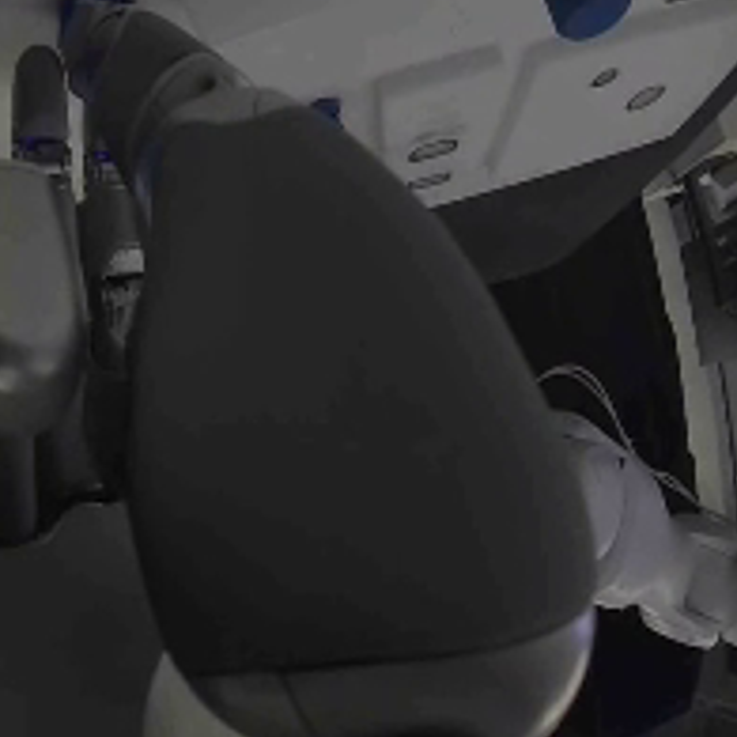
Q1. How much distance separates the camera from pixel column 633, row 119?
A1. Its depth is about 273 millimetres.

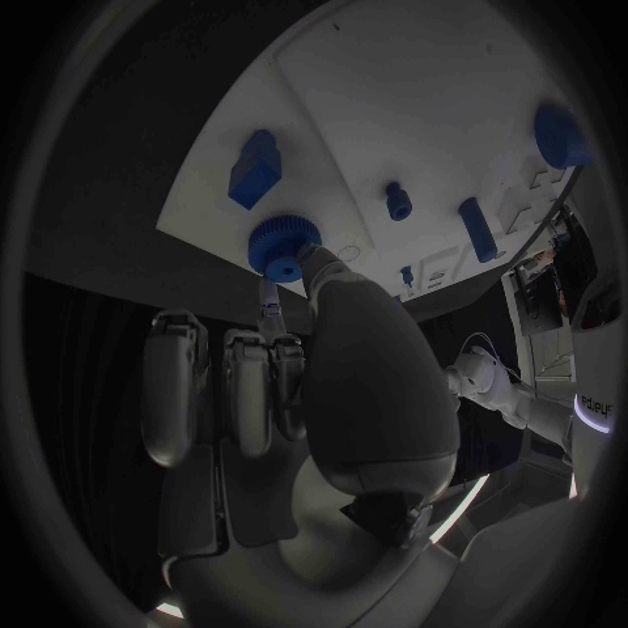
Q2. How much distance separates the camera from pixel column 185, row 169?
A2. Its depth is about 69 millimetres.

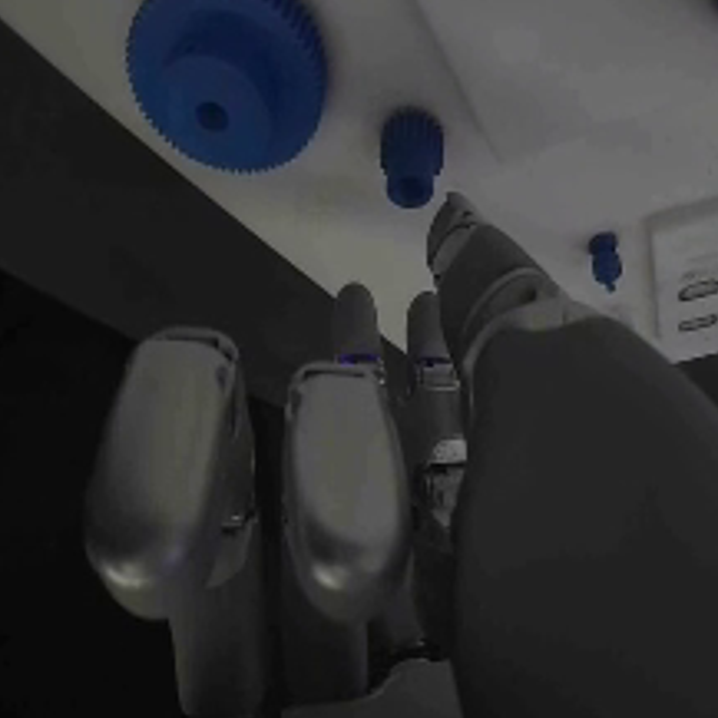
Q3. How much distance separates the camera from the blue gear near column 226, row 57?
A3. Its depth is about 111 millimetres.

